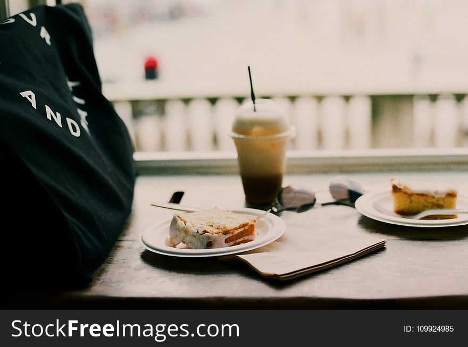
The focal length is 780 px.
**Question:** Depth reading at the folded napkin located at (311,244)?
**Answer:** The camera is separated from the folded napkin located at (311,244) by 37.3 inches.

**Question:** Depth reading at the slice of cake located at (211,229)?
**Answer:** The camera is separated from the slice of cake located at (211,229) by 36.1 inches.

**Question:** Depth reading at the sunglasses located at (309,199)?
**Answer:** The camera is separated from the sunglasses located at (309,199) by 43.0 inches.

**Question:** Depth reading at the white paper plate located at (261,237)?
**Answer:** The camera is separated from the white paper plate located at (261,237) by 36.8 inches.

